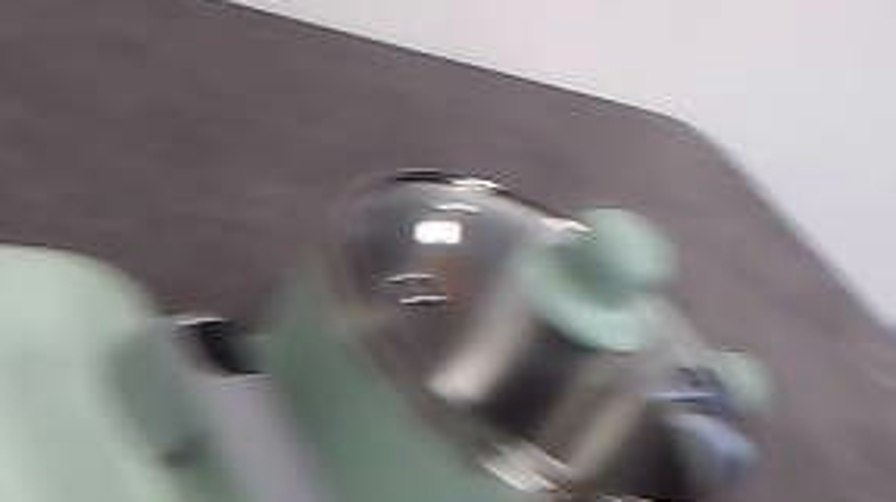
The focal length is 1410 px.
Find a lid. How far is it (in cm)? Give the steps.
Location: (529, 332)
Opposite edges: (390, 174), (714, 498)
Size in the image = sqrt((714 - 390)**2 + (498 - 174)**2) = 458 px
Actual size ~ 15.0 cm
Depth = focal length * actual size / size in the image = 1410 * 15.0 / 458 = 46.2 cm
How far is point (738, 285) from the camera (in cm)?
99.4
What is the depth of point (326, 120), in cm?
83.3
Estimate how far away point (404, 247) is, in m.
0.460
